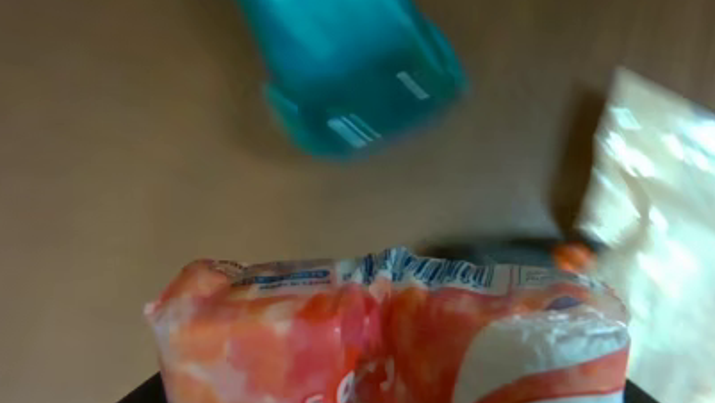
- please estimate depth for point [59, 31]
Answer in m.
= 0.262
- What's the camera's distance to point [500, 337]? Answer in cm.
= 6.5
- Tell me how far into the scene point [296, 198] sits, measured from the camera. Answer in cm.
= 26.2
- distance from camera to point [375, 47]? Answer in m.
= 0.251
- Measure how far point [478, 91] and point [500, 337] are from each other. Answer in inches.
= 9.4
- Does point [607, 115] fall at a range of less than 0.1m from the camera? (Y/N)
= N
